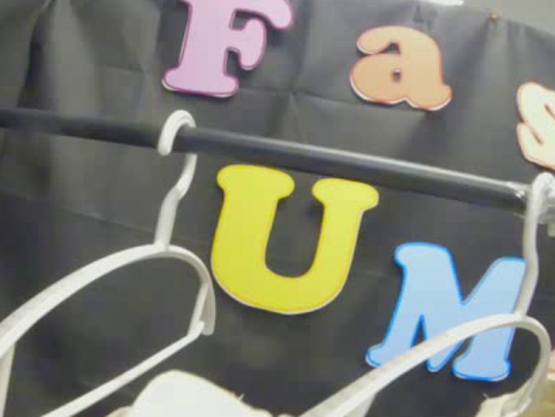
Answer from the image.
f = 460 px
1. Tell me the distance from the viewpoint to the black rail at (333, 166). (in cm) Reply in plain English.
The camera is separated from the black rail at (333, 166) by 26.0 centimeters.
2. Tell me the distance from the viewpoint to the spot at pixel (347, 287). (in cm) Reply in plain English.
The camera is separated from the spot at pixel (347, 287) by 89.8 centimeters.
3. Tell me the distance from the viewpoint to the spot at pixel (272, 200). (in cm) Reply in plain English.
The camera is separated from the spot at pixel (272, 200) by 93.4 centimeters.
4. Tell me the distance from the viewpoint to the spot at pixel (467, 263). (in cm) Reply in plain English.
The camera is separated from the spot at pixel (467, 263) by 90.8 centimeters.
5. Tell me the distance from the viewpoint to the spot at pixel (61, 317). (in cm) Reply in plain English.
The camera is separated from the spot at pixel (61, 317) by 82.6 centimeters.
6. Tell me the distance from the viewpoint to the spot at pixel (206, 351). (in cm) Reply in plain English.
The camera is separated from the spot at pixel (206, 351) by 85.5 centimeters.
